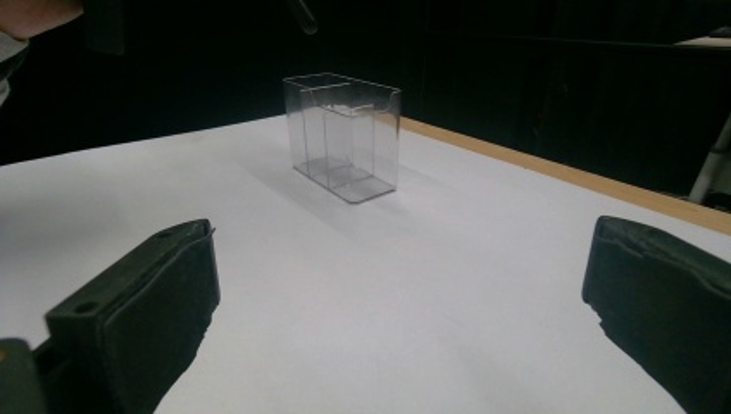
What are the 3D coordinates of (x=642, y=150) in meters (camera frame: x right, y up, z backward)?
(1.302, 0.262, -1.747)

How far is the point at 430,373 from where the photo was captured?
0.196m

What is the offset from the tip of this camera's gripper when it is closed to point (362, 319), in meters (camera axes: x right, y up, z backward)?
(-0.010, -0.063, -0.117)

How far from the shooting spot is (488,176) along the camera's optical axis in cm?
41.6

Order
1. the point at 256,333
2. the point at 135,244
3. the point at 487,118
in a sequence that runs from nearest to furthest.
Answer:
the point at 256,333 → the point at 135,244 → the point at 487,118

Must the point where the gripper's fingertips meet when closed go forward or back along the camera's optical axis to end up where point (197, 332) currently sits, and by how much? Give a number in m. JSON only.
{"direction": "back", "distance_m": 0.033}

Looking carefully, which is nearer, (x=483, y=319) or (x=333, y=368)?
(x=333, y=368)

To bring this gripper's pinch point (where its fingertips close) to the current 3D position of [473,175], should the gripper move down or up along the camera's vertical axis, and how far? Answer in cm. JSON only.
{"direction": "up", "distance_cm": 4.2}

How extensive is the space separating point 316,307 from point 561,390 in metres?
0.142

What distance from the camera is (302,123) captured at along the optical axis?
1.268ft

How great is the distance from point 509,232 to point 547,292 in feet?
0.247

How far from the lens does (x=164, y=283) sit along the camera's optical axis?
0.068 meters

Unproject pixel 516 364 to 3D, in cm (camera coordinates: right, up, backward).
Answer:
(8.1, -8.5, -20.0)

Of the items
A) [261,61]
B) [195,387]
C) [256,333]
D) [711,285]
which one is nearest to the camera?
[711,285]

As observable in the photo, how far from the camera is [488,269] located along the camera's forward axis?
272 millimetres

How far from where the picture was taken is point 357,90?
389 mm

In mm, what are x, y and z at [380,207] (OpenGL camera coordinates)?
(14, -1, -357)

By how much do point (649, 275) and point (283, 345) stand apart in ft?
0.610

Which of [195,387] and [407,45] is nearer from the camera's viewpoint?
[195,387]

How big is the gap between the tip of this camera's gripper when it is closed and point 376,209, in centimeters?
24.0

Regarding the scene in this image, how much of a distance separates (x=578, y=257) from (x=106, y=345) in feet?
1.001

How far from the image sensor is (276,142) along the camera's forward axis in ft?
1.718

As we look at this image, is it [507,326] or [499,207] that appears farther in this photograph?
[499,207]

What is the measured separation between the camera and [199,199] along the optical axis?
370 millimetres

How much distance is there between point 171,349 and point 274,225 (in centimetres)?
26.3

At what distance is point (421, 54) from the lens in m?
1.472

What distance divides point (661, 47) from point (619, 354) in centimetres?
98.5
